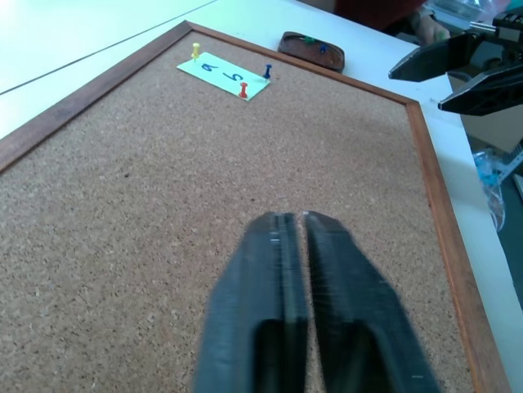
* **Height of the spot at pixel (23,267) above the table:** 0.016 m
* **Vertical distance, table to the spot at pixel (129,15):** 0.000 m
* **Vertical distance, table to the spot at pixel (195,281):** 0.015 m
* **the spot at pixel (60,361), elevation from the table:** 0.016 m
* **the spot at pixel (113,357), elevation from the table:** 0.016 m
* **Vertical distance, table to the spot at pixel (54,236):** 0.015 m
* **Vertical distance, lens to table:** 0.159 m
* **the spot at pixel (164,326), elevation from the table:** 0.016 m
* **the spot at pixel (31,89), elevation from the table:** 0.000 m
